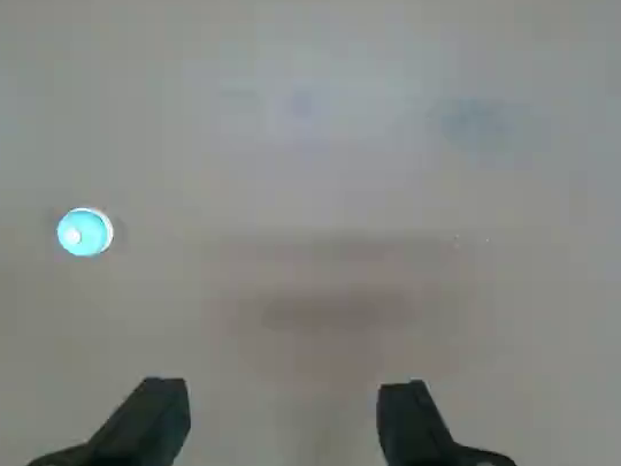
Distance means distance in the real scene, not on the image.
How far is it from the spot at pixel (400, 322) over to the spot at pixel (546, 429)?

28.0 centimeters

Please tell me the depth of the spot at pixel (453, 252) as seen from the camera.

58.8 centimeters

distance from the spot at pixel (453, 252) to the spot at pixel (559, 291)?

15.9 centimeters

